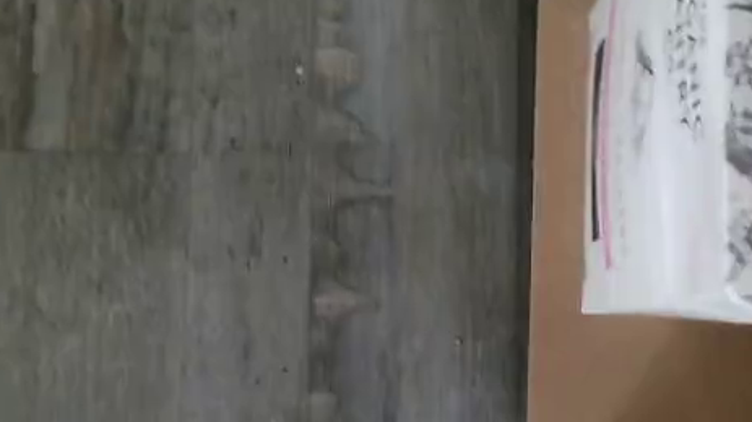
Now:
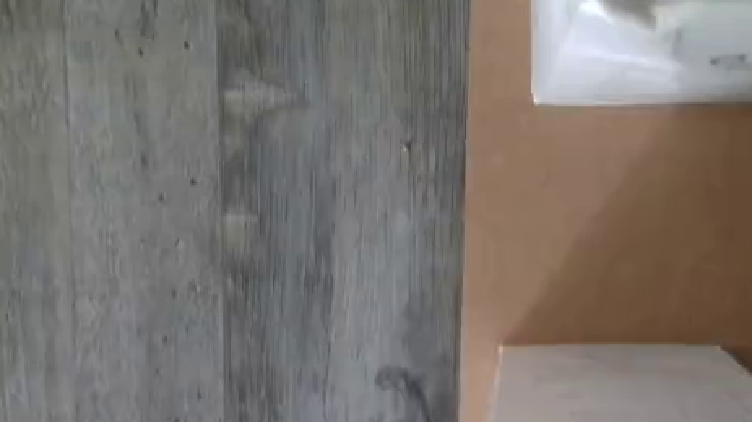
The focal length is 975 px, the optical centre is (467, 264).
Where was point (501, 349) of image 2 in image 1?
out of view
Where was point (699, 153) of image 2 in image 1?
[702, 350]
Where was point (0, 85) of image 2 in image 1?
[130, 291]
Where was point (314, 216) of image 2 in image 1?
[382, 396]
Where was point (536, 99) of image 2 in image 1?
[584, 310]
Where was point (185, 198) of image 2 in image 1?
[278, 382]
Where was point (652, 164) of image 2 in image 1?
[668, 358]
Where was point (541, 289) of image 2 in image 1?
out of view
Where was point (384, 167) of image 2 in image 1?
[440, 356]
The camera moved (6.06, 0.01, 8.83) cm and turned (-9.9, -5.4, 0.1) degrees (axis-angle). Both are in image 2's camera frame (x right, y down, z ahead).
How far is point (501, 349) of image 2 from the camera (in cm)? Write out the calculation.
Match in image 1: out of view, so can't triangulate
Depth ≈ 28.8 cm
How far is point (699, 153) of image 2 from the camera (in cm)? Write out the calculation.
Match in image 1: (702, 350)
Lens distortion: small
Corrected for the turn = (702, 350) rotated by (9.9, 5.4, -0.1) degrees = (802, 181)
Shift in x = 802 - 699 = 103 px
Pixels from centre = 802 - 467 = 335 px
Depth = (focal length * move right - pixels from centre * move ahead) / shift = (975 * 6.06 - 335 * 8.83) / 103 = (5908.5 - 2958.05) / 103 = 2950.45 / 103 = 28.6 cm
